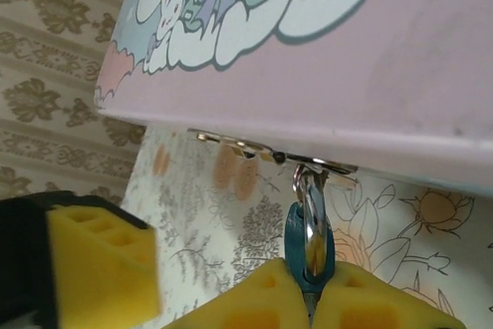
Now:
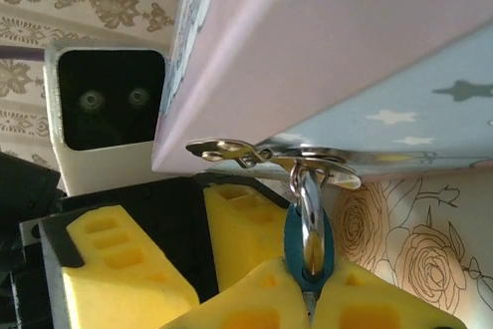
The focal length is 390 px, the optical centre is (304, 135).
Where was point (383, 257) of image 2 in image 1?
hidden
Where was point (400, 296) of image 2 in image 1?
on the gripper
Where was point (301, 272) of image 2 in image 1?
on the gripper
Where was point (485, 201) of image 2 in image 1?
[477, 273]
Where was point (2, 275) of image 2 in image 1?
out of view
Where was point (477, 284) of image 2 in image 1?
out of view
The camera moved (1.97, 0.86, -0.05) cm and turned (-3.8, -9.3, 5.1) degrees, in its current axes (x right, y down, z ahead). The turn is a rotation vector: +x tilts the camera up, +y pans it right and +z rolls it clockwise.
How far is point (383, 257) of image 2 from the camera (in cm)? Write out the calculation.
Same point in image 1: hidden, so can't triangulate
Depth ≈ 12.9 cm
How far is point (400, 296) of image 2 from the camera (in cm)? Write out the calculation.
Same point in image 1: it moves with the camera, so can't triangulate
Depth ≈ 7.3 cm
